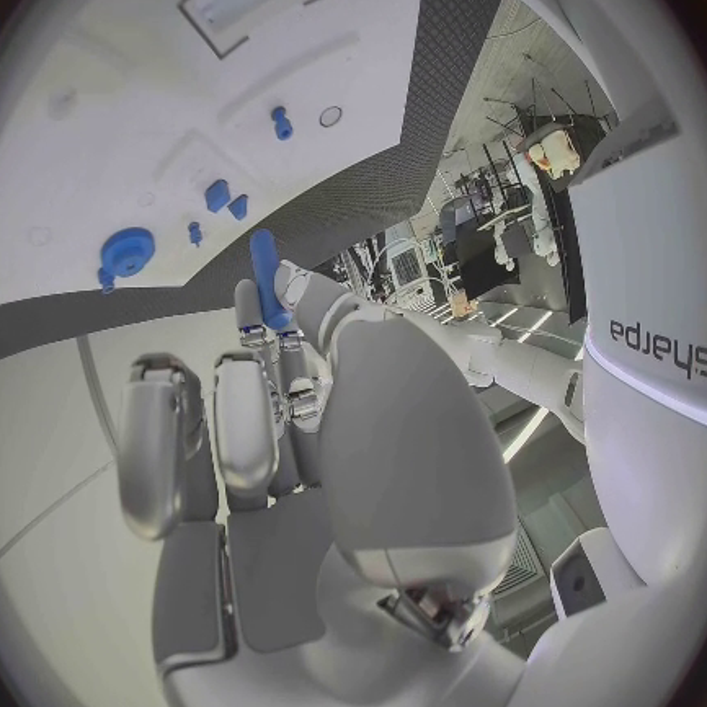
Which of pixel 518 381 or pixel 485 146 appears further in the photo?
pixel 485 146

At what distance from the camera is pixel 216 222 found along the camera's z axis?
0.212 metres

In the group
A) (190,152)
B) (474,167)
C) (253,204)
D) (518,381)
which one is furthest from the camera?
(474,167)

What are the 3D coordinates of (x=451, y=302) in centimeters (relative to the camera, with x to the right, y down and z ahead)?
(175.0, -71.8, 368.1)

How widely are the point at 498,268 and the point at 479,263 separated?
330 mm

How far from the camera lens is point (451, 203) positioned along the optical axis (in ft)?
5.784

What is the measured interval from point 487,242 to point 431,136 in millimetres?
2888

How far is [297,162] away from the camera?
0.636 ft

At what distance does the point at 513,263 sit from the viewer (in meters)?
2.557

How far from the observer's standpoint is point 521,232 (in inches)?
77.02

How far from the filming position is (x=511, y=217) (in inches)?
74.69

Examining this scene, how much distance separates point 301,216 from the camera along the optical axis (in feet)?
1.058

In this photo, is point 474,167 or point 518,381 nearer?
point 518,381

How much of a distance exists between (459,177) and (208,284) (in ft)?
8.262

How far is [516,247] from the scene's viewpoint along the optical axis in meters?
2.088

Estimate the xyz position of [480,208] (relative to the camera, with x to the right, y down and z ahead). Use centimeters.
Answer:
(138.7, -124.8, 196.2)
